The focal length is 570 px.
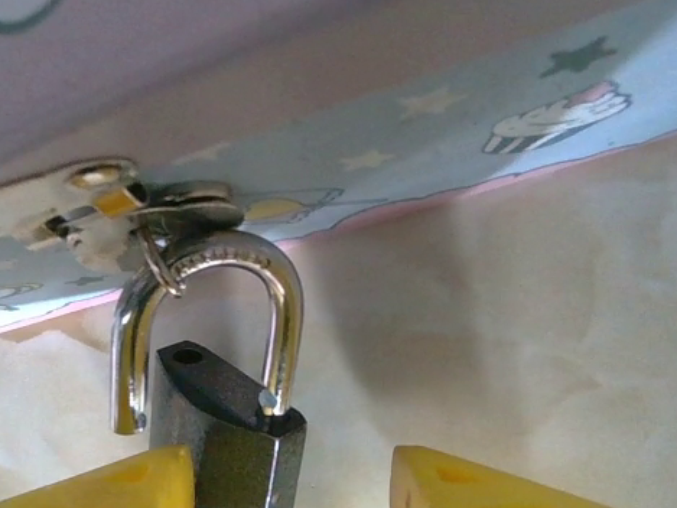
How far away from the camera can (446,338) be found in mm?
101

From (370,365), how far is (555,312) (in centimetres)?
3.3

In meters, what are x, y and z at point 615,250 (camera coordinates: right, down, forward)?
(0.044, -0.001, 0.095)

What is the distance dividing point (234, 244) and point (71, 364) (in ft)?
0.242

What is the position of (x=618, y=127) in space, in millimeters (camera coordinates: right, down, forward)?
(37, -17, 79)

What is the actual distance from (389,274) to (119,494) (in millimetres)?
58

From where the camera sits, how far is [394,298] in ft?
0.342

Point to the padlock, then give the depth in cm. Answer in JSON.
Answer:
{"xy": [241, 474], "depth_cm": 8.6}

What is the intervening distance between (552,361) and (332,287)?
0.040 metres

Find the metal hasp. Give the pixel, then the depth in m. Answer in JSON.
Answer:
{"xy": [78, 214], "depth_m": 0.055}

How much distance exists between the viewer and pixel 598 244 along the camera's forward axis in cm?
9.6

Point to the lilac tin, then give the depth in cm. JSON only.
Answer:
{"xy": [507, 95], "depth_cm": 5.8}

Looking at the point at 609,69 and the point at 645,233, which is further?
the point at 645,233

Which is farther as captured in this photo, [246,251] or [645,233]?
[645,233]

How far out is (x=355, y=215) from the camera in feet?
0.316

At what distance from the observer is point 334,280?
0.108 m

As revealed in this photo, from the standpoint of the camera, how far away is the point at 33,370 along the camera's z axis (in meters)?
0.126

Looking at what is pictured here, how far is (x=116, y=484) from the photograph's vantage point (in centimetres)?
7.3

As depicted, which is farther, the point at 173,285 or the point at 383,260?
the point at 383,260

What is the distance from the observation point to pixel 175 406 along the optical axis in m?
0.092
